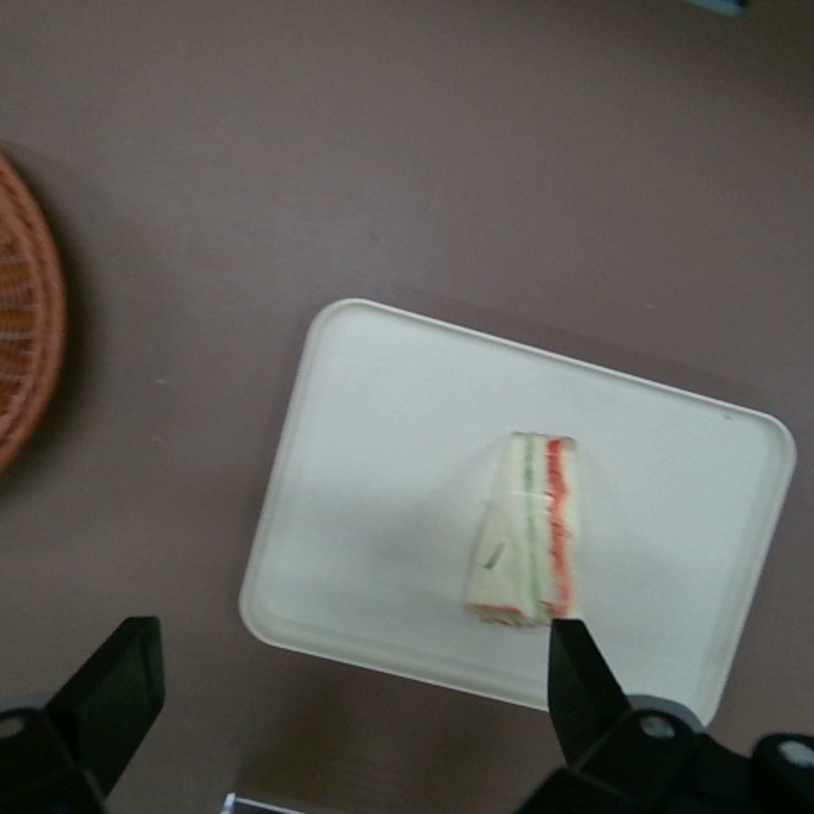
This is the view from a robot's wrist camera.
Distance from the end of the fingers to the cream tray at [390, 458], please.
Answer:
The cream tray at [390, 458] is 326 mm away.
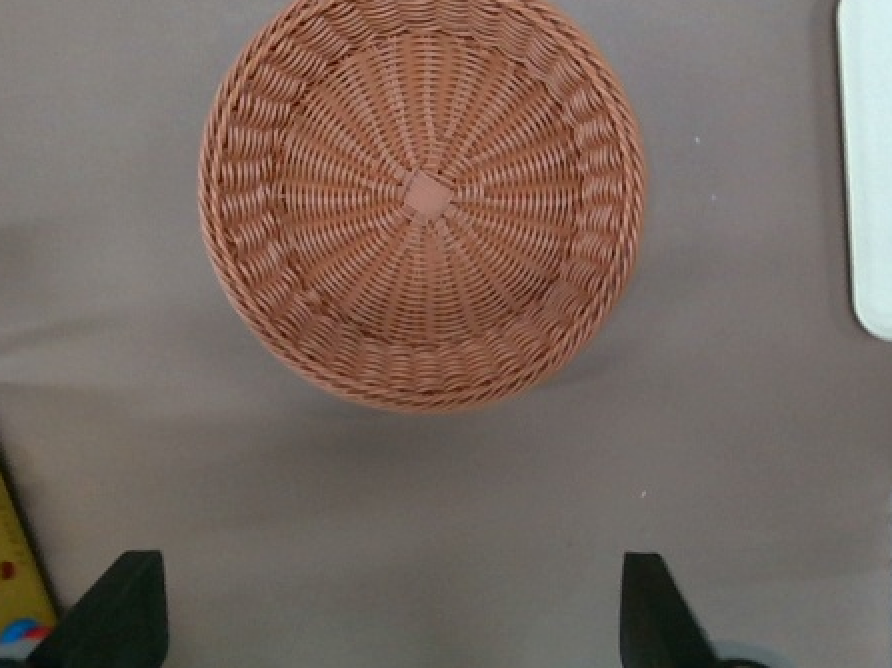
Distance from the end of the fingers to the basket at [423, 189], please.
Answer:
The basket at [423, 189] is 409 mm away.
